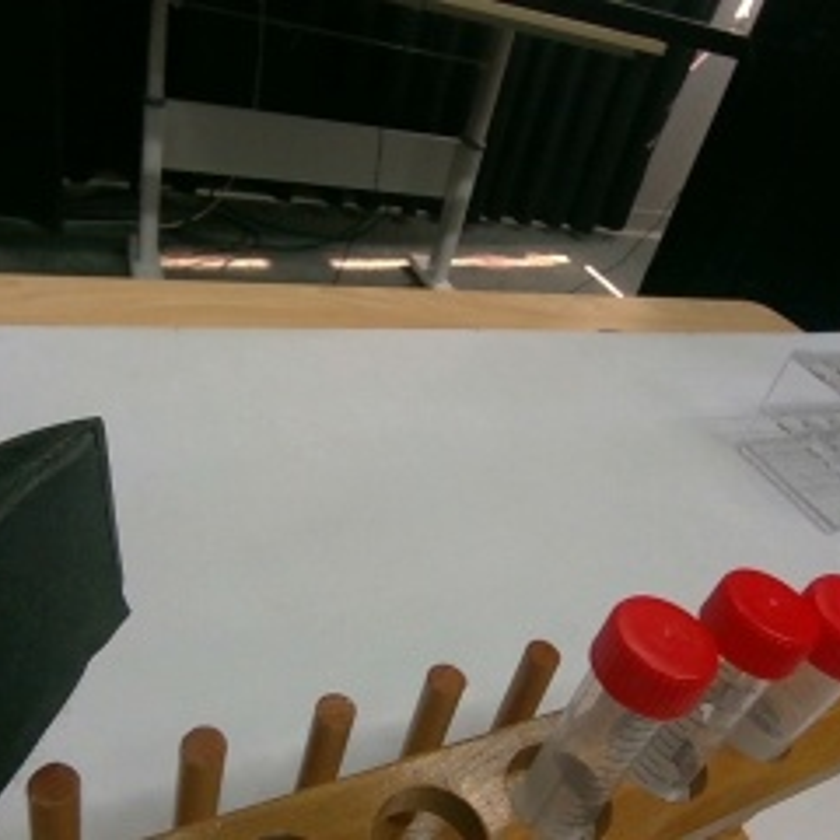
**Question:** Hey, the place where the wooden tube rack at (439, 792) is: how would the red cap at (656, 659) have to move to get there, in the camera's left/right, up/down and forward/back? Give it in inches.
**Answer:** left by 1.5, down by 1.3, forward by 0.8

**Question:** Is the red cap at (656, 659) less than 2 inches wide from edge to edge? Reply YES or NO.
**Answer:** YES.

